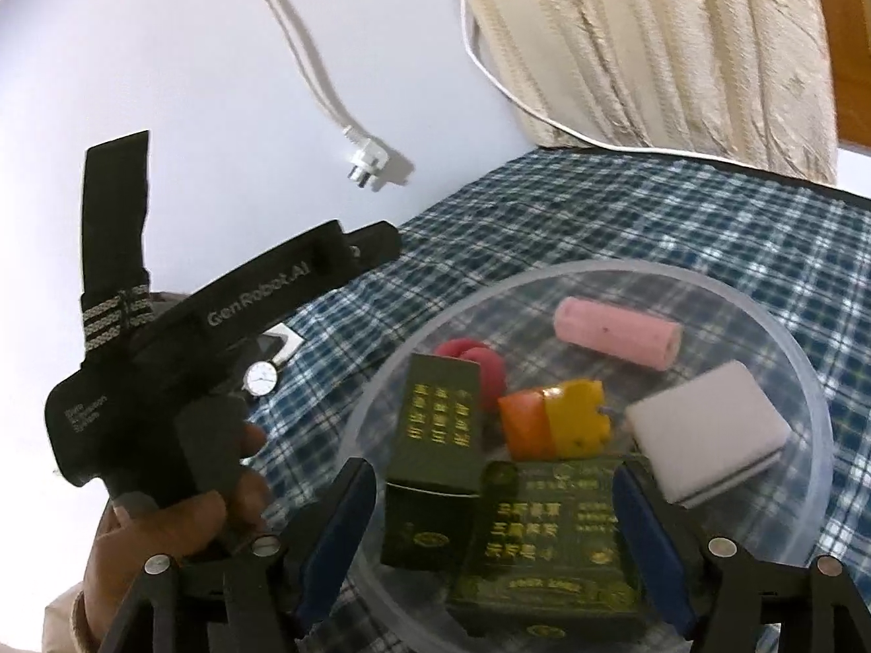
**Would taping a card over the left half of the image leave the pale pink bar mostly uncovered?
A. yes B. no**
A

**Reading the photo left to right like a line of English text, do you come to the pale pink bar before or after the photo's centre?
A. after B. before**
A

